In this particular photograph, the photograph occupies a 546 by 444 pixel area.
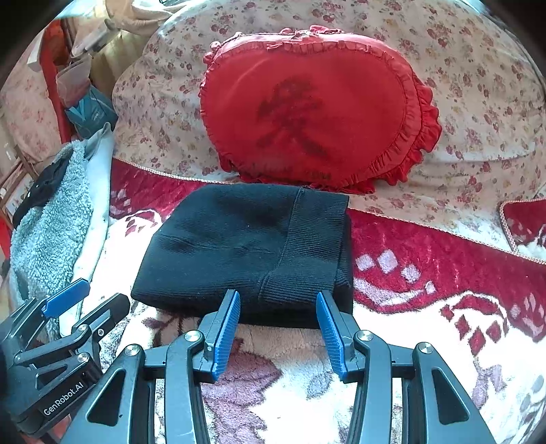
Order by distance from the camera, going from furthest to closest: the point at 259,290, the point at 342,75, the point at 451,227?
the point at 451,227 > the point at 342,75 > the point at 259,290

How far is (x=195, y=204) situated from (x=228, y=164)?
0.220 m

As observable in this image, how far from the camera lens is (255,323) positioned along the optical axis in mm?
189

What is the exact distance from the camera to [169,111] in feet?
1.473

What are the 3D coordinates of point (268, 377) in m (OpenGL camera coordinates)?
(-0.005, -0.120, -0.159)

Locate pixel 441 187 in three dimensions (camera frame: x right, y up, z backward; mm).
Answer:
(342, 111, -319)

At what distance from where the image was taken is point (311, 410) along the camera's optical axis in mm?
135

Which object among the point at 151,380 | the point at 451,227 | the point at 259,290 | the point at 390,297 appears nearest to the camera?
the point at 151,380

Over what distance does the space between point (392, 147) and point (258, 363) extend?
340 mm

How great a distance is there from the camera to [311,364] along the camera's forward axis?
161mm

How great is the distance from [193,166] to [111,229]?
258 mm

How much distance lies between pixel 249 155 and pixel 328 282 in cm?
27.4

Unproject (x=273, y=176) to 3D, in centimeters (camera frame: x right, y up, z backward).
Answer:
(0.0, 11.6, -36.0)

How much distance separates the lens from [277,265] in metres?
0.178

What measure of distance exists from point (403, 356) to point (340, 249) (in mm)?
122

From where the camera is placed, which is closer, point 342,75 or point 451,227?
point 342,75

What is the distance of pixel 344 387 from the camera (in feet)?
0.467

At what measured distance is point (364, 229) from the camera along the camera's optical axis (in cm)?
24.6

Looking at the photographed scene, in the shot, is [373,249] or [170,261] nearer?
[170,261]

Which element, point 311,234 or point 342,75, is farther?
point 342,75

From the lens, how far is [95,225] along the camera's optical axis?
32.1 cm

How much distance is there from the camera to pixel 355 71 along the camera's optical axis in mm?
209

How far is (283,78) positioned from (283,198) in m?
0.199
